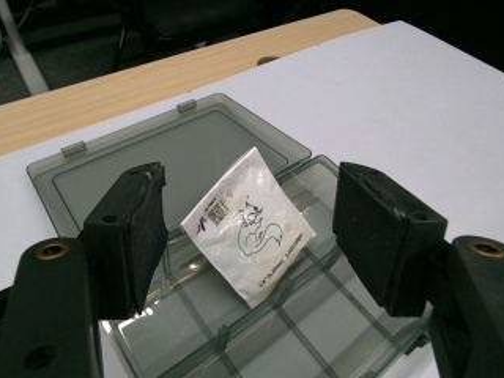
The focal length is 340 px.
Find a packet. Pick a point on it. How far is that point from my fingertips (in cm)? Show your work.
Where the fingertips would meet: at (258, 195), depth ~ 11.2 cm
Packet: at (246, 226), depth ~ 22.9 cm
Forward = object depth - fingertip depth = 22.9 - 11.2 = 11.7 cm
Right of the fingertips ~ 0.2 cm
Down from the fingertips ~ 2.3 cm
Total distance = sqrt(forward**2 + right**2 + down**2) = sqrt(11.7**2 + 0.2**2 + 2.3**2) = 11.9 cm
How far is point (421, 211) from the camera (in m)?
0.08
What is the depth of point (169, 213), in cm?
26.8
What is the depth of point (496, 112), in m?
0.40
